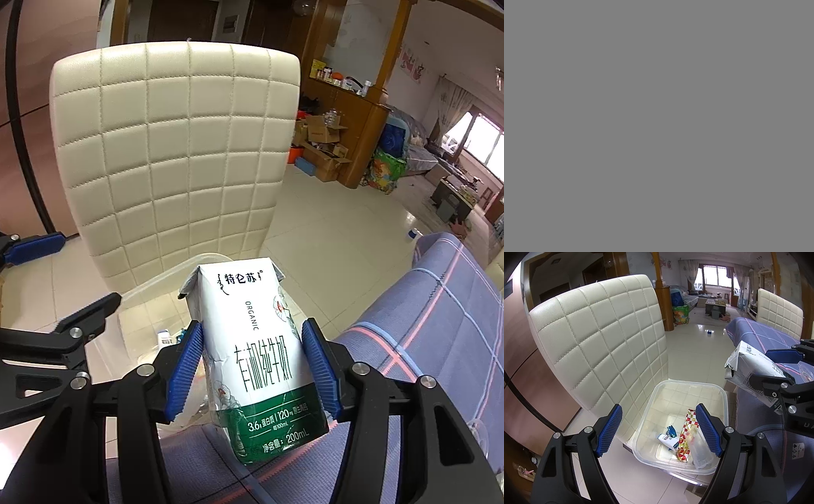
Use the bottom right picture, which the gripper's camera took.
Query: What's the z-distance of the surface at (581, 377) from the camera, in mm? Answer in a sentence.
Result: The camera is separated from the surface at (581, 377) by 199 millimetres.
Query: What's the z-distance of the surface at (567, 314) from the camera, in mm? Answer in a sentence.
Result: The camera is separated from the surface at (567, 314) by 150 millimetres.
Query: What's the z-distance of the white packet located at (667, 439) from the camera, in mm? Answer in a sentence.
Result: The camera is separated from the white packet located at (667, 439) by 352 millimetres.
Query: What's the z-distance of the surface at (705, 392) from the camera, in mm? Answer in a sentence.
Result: The camera is separated from the surface at (705, 392) by 379 millimetres.
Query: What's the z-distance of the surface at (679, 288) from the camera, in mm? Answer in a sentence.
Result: The camera is separated from the surface at (679, 288) by 3854 millimetres.
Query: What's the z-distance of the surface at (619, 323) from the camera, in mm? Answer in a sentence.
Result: The camera is separated from the surface at (619, 323) by 272 millimetres.
